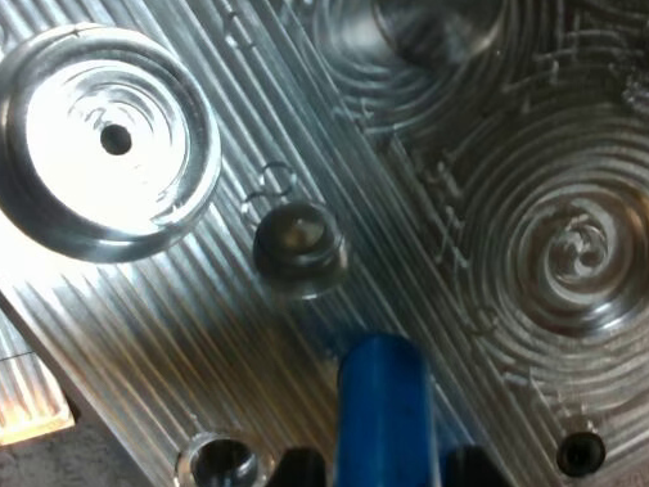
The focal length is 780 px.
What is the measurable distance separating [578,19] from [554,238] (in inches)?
1.56

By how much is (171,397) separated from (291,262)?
3.5cm

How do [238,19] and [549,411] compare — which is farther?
[549,411]

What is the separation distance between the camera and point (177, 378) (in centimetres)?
14.9

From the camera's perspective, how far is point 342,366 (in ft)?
0.482

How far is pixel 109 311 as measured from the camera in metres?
0.146

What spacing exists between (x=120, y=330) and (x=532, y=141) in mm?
84

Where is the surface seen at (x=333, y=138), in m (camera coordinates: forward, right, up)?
(0.142, 0.002, 0.019)

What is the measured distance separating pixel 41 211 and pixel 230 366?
0.146ft

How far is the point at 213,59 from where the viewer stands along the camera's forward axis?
0.137 meters

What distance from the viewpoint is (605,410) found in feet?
0.521

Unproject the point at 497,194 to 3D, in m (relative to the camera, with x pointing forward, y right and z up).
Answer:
(0.147, 0.033, 0.009)

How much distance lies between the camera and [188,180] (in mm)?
142

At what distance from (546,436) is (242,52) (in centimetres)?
9.6

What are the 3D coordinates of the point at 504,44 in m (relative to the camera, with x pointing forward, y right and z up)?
(0.140, 0.032, 0.035)

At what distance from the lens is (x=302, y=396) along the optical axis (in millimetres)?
152

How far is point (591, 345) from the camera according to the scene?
0.155 meters

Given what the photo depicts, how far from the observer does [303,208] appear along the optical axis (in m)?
0.144
